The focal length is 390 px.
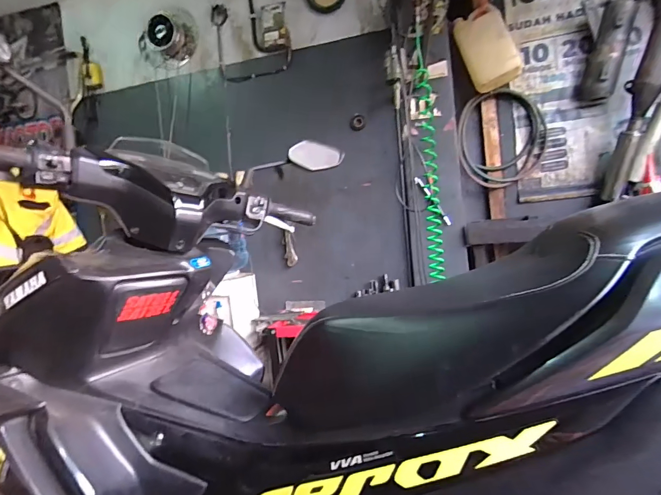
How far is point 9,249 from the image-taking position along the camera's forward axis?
127.5 centimetres

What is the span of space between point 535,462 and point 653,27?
1.64 metres

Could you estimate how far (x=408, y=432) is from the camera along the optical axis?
1.556ft

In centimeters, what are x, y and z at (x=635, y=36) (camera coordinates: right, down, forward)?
(110.0, -76.3, 142.0)

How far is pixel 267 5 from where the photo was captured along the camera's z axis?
66.97 inches

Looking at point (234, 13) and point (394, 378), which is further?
point (234, 13)

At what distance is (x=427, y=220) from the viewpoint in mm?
1410

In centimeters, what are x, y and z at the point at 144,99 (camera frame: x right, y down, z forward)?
(-88.6, -70.8, 187.9)

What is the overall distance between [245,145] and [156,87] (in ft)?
1.72

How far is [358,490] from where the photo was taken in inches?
19.33

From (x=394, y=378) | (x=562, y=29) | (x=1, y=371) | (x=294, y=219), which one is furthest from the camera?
(x=562, y=29)

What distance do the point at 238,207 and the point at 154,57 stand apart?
143.1cm

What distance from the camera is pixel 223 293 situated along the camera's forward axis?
1.63m

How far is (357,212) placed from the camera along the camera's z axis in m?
1.73

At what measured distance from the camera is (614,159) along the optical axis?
4.667ft

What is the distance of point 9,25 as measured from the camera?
6.516 feet

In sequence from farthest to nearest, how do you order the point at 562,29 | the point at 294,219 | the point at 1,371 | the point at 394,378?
the point at 562,29 → the point at 294,219 → the point at 1,371 → the point at 394,378

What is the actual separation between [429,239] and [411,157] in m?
0.31

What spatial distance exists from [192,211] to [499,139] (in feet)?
4.38

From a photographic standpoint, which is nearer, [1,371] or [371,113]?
[1,371]

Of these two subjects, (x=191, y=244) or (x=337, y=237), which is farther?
(x=337, y=237)

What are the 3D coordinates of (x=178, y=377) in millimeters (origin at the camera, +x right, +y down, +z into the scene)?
(-286, 246, 745)

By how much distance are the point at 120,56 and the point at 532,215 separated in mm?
1972
